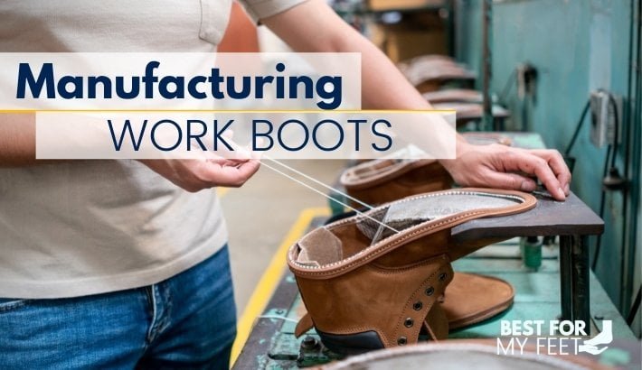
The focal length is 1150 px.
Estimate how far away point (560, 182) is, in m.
1.508
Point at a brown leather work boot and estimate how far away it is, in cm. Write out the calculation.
Position in the image: (391, 266)
Edge pixels: (302, 324), (528, 194)
Span in pixels = √((528 - 302)² + (324 - 194)²) = 261 px
Physical span ≈ 32.0 cm
Distance from the camera = focal length · physical span / span in pixels = 1150 · 32.0 / 261 = 141.0 cm
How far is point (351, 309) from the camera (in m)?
1.405
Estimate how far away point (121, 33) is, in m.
1.448
